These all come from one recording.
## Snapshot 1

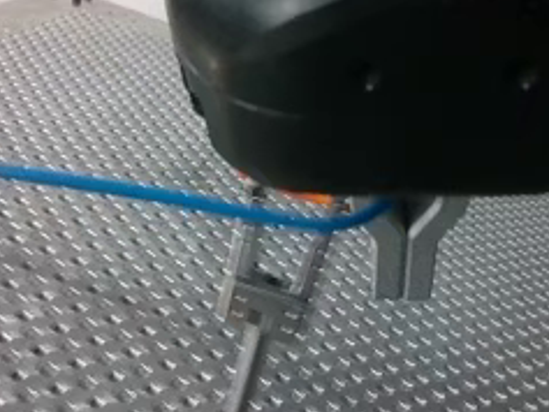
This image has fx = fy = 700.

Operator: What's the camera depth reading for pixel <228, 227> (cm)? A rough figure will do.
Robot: roughly 52 cm
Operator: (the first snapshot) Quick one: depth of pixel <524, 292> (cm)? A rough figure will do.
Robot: roughly 55 cm
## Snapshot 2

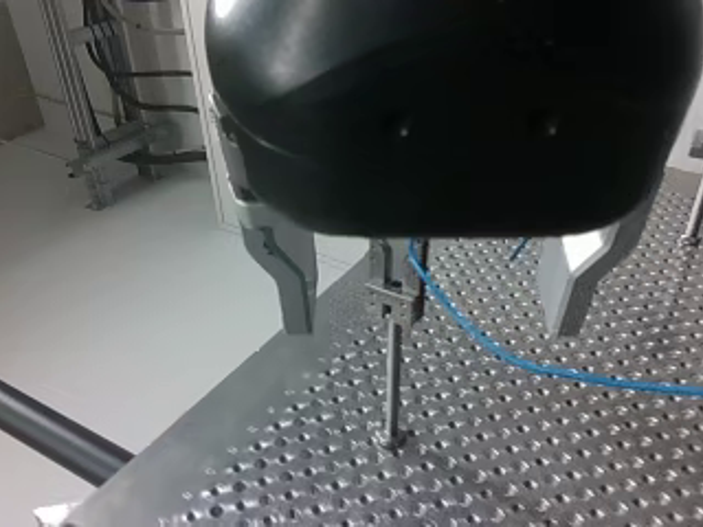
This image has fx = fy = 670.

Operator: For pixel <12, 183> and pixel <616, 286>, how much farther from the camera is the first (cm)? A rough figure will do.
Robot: roughly 180 cm
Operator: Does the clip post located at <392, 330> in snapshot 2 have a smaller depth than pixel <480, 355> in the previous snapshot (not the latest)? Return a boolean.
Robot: true
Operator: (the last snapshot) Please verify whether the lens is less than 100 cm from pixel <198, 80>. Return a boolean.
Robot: false
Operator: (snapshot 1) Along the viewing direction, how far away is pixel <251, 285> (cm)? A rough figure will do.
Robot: roughly 25 cm
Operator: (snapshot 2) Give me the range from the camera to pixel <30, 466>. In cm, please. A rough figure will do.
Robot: roughly 139 cm
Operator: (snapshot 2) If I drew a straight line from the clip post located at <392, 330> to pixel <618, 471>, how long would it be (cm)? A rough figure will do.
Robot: roughly 17 cm
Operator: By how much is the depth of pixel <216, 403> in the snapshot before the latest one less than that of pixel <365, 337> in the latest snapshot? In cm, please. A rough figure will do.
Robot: 15 cm
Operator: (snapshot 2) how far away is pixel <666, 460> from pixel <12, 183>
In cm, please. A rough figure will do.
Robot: roughly 242 cm
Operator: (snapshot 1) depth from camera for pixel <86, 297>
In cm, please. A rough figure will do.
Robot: roughly 42 cm
